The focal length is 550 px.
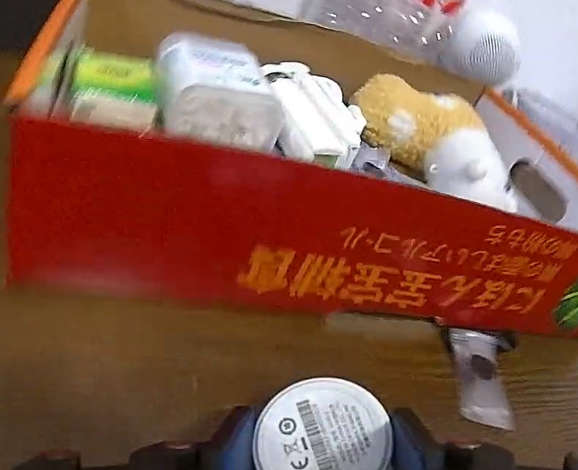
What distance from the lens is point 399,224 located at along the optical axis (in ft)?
0.654

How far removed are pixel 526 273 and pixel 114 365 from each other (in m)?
0.180

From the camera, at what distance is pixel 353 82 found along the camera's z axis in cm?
39.5

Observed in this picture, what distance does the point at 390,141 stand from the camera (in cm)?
37.1

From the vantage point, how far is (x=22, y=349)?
0.162m

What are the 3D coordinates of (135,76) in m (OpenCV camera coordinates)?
(-0.091, -0.094, 0.309)

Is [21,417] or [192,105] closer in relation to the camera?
[21,417]

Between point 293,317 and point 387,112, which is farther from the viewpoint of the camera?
point 387,112

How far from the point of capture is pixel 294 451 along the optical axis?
5.18 inches

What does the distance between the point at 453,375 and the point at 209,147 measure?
143mm

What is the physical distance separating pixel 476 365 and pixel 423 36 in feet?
1.107

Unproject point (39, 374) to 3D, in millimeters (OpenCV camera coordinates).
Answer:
(-79, 42, 157)

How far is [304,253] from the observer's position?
0.200 meters

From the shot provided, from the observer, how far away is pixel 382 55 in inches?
15.51

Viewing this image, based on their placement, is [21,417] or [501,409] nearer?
[21,417]

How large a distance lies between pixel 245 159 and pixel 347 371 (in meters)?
0.092

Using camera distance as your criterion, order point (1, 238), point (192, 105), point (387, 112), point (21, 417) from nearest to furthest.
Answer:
point (21, 417), point (1, 238), point (192, 105), point (387, 112)

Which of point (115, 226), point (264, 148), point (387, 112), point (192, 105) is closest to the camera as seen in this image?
point (115, 226)

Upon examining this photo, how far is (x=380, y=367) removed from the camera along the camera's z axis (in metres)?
0.216

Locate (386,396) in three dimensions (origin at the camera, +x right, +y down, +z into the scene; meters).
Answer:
(0.037, 0.061, 0.203)

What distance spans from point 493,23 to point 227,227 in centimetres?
40.3

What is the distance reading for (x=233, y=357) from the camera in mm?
192

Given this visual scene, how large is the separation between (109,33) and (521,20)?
420 mm
